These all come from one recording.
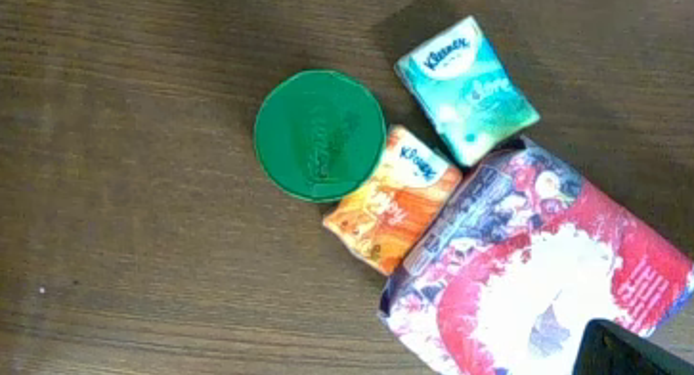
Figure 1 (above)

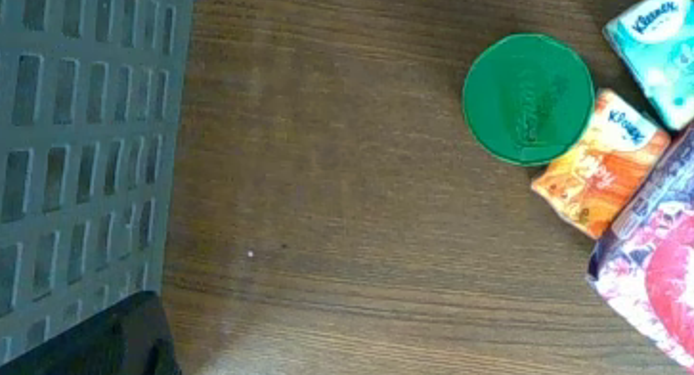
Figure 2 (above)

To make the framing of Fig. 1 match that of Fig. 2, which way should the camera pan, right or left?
left
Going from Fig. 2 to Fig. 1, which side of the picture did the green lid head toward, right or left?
left
